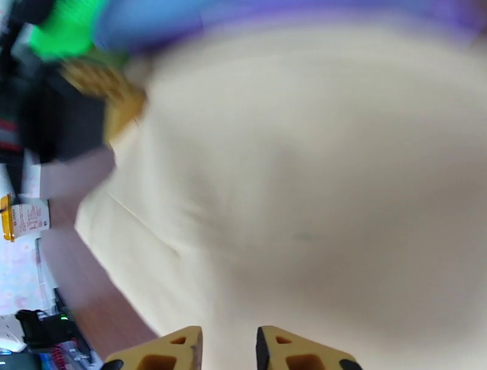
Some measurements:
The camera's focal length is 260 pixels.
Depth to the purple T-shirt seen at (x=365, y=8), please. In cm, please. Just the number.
8.4
